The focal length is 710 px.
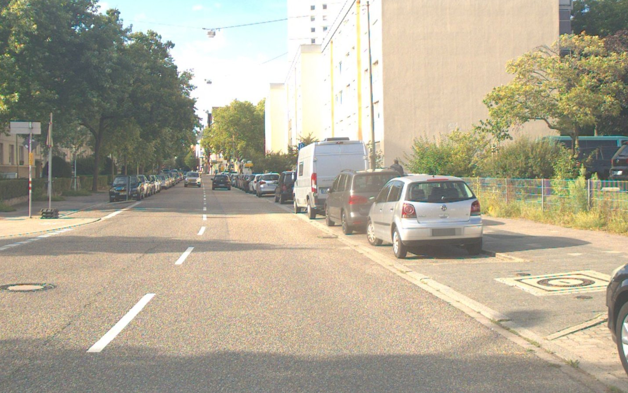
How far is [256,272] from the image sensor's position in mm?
11268

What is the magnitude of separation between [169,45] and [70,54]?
29.0 m

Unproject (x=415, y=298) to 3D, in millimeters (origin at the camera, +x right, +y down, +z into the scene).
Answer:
(1258, 1216, 8951)

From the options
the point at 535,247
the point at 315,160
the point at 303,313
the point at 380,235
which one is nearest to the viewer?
the point at 303,313

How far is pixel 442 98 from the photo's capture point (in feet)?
161

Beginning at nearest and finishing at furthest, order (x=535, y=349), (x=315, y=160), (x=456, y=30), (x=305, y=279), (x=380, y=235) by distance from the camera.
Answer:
1. (x=535, y=349)
2. (x=305, y=279)
3. (x=380, y=235)
4. (x=315, y=160)
5. (x=456, y=30)

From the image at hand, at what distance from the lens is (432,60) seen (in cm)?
4881

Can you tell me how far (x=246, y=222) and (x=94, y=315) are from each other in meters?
15.3

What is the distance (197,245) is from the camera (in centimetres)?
1530

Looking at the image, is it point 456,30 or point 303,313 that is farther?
point 456,30

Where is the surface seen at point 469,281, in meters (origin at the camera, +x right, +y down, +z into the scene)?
(2.18, 1.13, 10.07)

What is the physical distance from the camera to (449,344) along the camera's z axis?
6.70 metres

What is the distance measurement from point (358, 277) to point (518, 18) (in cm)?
4270

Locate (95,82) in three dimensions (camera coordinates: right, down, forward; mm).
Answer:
(-9226, -4569, 29539)

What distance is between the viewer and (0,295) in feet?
28.4

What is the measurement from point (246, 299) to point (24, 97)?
22.1 m

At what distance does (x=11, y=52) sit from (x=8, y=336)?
23.7 m

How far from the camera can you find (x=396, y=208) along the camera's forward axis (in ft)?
42.9

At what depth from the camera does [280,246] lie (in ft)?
51.1

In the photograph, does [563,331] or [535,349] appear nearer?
[535,349]

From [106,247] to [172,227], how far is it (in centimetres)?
596

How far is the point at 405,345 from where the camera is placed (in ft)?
21.6

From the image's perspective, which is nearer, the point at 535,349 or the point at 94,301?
the point at 535,349
